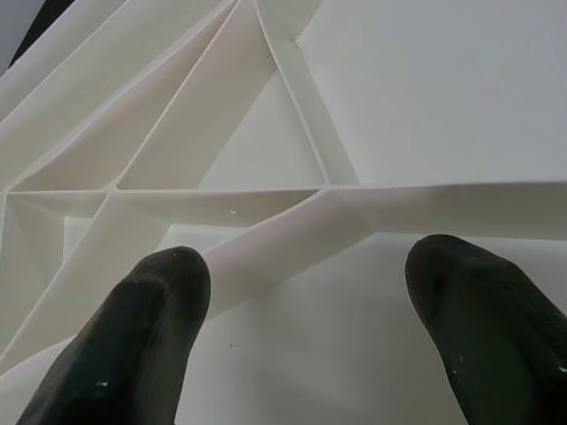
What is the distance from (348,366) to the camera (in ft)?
0.381

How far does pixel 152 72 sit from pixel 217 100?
0.135ft

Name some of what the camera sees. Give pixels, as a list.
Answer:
- underside [278, 217]

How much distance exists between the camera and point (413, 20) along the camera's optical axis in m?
0.157

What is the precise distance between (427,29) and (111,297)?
135mm

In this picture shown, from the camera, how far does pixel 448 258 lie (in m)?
0.086

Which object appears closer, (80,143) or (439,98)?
(439,98)

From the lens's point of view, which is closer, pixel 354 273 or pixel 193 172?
pixel 354 273

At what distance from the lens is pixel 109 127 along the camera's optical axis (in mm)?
211

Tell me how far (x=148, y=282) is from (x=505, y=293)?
0.194ft

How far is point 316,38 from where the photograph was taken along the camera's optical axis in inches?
7.14

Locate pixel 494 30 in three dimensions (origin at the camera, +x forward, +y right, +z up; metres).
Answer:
(0.137, 0.066, 0.057)

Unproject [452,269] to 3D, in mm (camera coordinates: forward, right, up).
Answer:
(83, 31, -11)

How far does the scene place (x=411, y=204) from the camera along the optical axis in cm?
12.1

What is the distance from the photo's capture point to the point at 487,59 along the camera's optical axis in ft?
0.443

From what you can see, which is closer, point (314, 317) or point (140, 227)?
point (314, 317)

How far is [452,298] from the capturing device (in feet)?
0.274

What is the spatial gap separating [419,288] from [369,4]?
0.124 m
